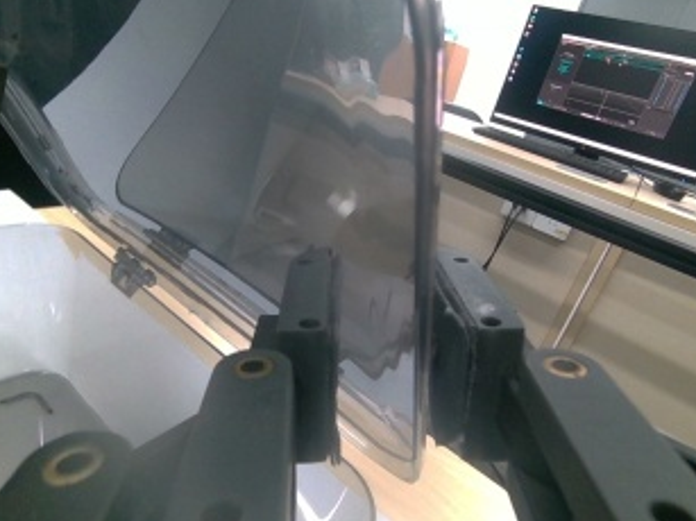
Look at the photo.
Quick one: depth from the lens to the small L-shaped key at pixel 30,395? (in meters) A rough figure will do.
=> 0.27 m
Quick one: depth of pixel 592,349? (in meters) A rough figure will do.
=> 1.27 m
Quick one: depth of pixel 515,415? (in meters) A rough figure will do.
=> 0.07 m
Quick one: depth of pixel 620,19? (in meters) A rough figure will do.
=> 1.37 m
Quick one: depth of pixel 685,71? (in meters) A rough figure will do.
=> 1.31 m
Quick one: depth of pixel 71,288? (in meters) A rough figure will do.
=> 0.27 m
